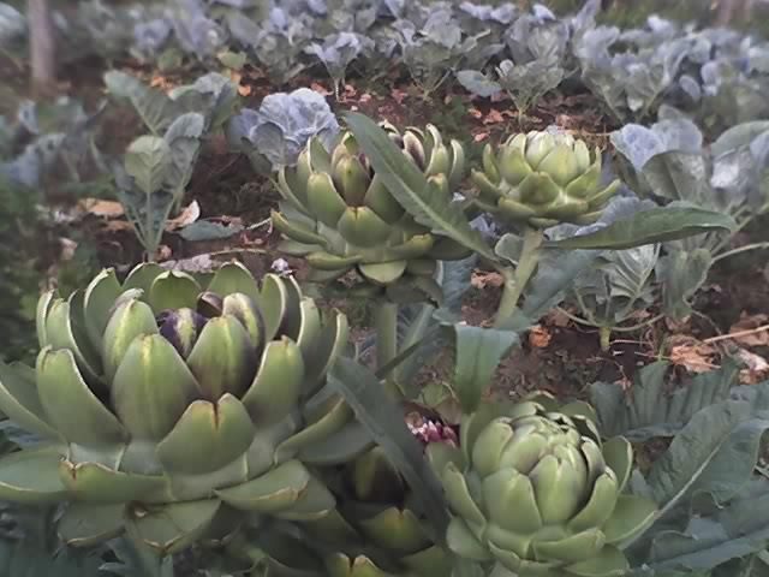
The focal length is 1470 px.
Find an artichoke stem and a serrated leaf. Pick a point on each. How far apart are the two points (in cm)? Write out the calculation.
Artichoke stem: pixel (519, 274), depth ≈ 95.2 cm
Serrated leaf: pixel (649, 228), depth ≈ 88.2 cm
Offset across the image ≈ 7.6 cm
Depth offset = 95.2 - 88.2 = 7.0 cm
Straight-line distance = √(offset across the image² + depth offset²) = √(7.6² + 7.0²) = 10.3 cm
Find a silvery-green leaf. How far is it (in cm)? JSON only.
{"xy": [659, 400], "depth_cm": 108.3}
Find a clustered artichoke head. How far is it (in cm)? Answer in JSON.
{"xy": [364, 212], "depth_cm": 90.8}
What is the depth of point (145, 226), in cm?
224.1
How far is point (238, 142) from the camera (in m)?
2.57
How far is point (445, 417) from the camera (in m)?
0.83
